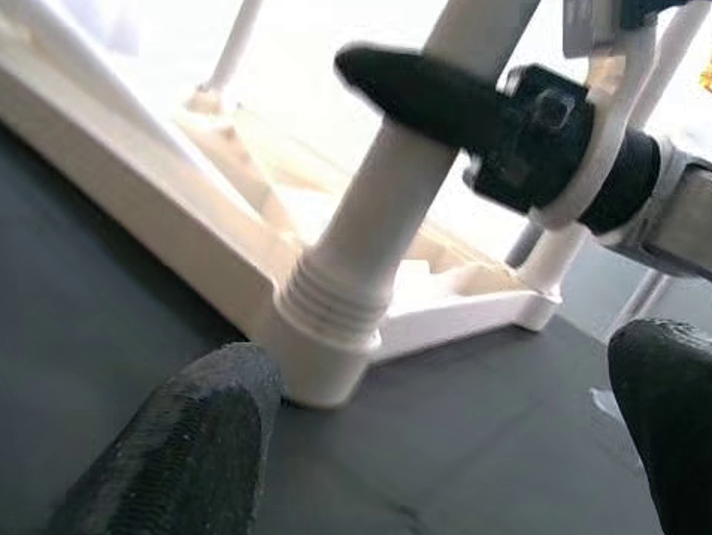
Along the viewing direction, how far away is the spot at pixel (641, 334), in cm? 9.1 centimetres
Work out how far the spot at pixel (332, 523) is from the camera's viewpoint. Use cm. 22.9 centimetres
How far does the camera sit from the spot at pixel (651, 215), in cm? 27.1 centimetres
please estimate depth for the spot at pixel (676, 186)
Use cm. 26.6 centimetres
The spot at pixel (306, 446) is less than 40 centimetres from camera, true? yes
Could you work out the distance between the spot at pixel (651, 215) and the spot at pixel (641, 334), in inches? 8.1 inches
